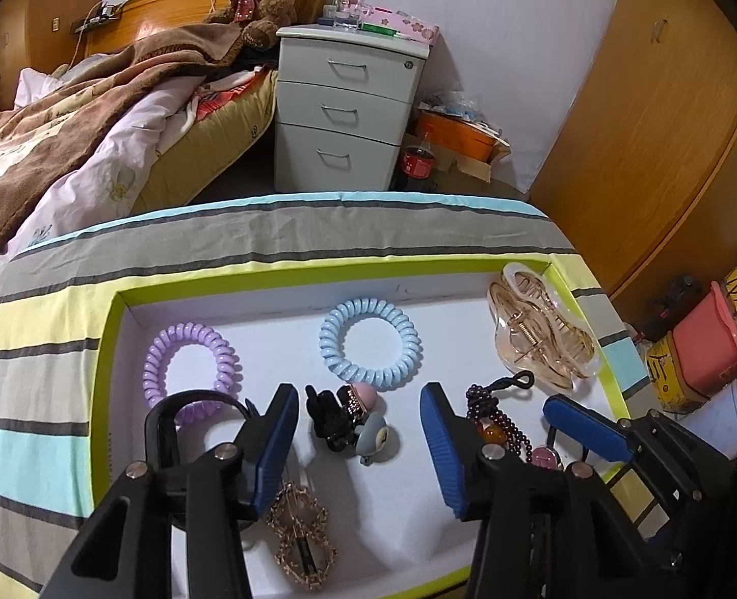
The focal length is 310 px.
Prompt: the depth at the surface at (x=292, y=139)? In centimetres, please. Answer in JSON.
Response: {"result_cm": 85.6}

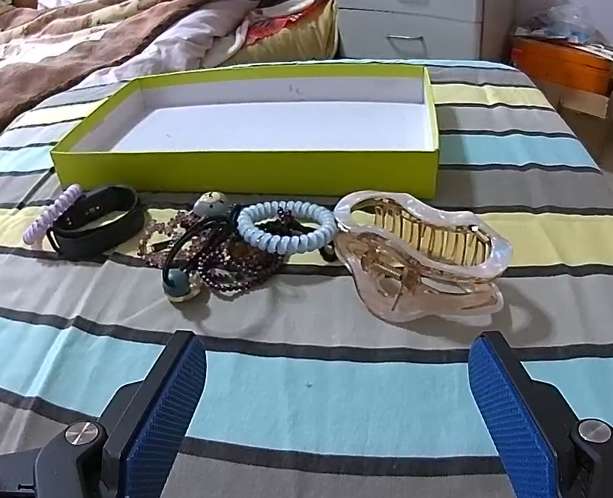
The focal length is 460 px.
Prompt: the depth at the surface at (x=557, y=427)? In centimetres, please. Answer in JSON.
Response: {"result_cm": 7.3}

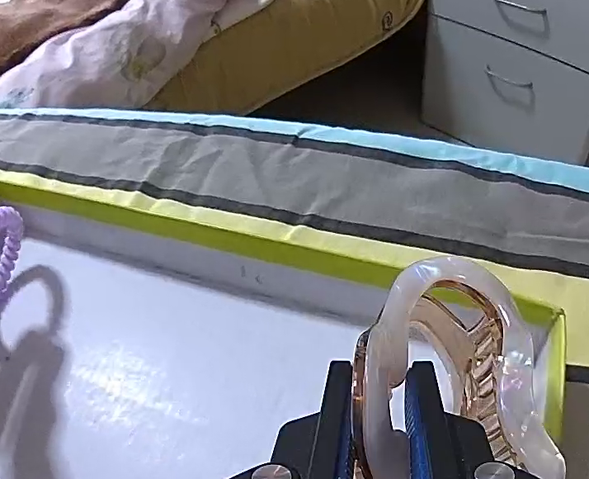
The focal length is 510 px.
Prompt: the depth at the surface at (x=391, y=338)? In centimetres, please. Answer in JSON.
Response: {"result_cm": 12.3}

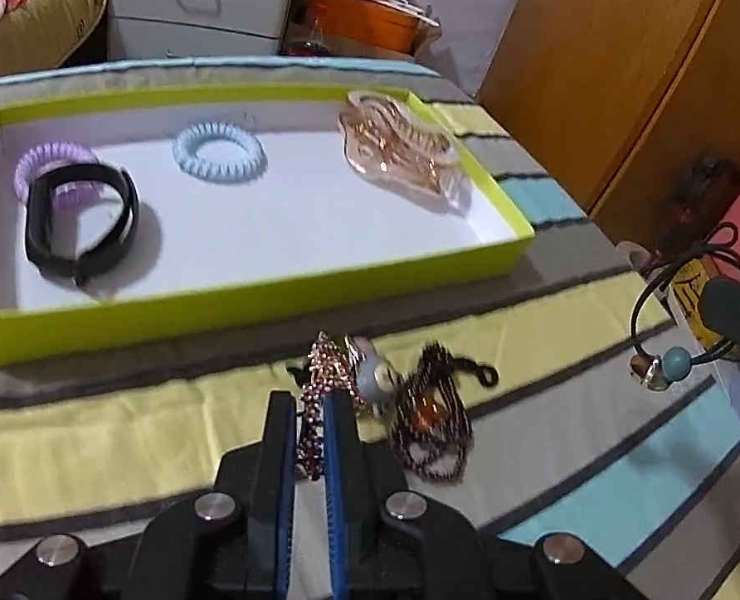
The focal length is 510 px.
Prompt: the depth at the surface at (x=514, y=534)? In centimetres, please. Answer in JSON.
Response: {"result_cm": 19.4}

